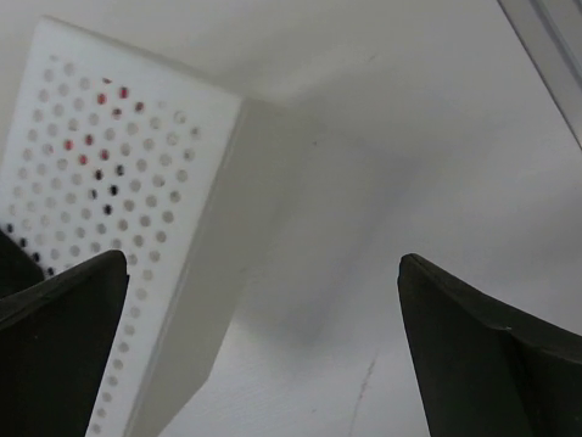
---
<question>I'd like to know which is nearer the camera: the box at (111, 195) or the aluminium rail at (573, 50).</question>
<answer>the box</answer>
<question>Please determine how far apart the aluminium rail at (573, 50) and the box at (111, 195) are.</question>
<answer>37 centimetres</answer>
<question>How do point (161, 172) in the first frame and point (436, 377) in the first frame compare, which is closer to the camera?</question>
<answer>point (436, 377) in the first frame</answer>
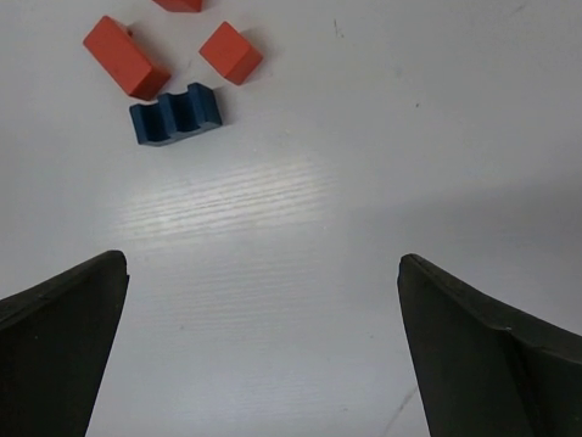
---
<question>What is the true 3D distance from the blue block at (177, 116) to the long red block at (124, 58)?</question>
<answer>6 centimetres</answer>
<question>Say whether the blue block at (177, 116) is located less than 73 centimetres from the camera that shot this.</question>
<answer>yes</answer>
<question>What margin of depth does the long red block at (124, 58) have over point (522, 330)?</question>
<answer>26 centimetres</answer>
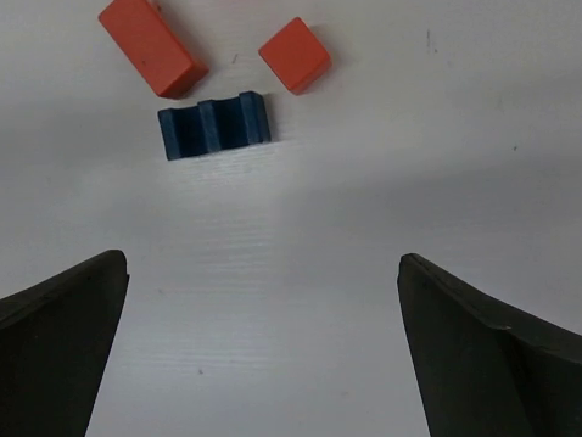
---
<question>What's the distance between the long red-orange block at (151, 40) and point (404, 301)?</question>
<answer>21 centimetres</answer>
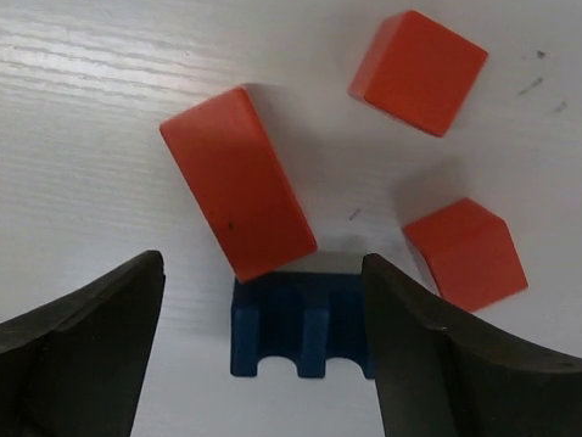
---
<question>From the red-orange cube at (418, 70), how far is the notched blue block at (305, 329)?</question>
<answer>9 centimetres</answer>
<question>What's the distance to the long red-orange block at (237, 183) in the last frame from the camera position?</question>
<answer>15 centimetres</answer>
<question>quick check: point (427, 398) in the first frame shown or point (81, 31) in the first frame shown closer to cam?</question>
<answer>point (427, 398) in the first frame shown</answer>
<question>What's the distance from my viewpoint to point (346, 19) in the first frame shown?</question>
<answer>42 centimetres</answer>
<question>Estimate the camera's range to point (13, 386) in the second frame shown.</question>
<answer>9 centimetres</answer>
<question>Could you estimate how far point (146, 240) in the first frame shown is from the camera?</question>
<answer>20 centimetres</answer>
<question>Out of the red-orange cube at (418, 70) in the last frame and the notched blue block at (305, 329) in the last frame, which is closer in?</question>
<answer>the red-orange cube</answer>
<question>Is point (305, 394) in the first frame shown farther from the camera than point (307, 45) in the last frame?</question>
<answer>yes</answer>
